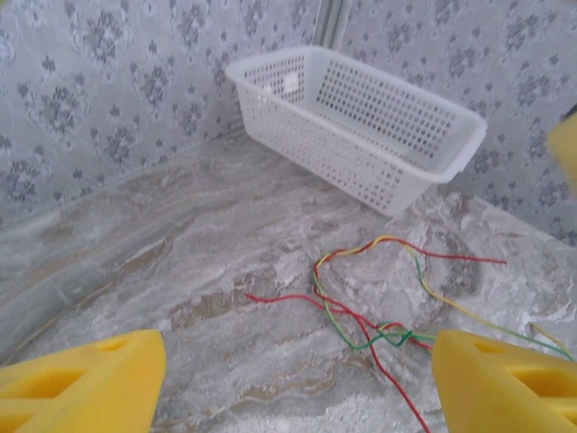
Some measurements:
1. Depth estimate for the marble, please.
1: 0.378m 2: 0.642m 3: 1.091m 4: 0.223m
1
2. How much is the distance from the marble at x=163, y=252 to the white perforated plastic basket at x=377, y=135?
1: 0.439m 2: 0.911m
1
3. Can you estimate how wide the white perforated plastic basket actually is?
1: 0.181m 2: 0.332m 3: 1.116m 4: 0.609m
2
